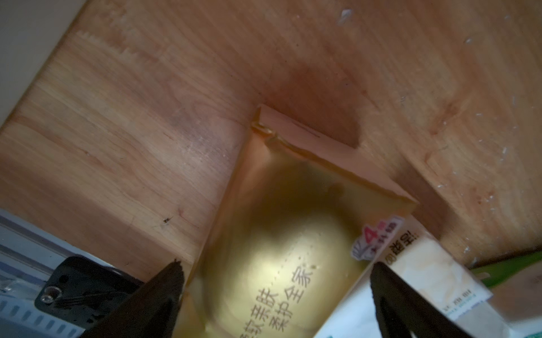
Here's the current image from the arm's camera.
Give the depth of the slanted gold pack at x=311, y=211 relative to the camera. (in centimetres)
7.8
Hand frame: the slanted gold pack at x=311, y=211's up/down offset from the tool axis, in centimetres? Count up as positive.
3.6
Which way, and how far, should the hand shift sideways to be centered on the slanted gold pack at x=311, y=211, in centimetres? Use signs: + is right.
1.5
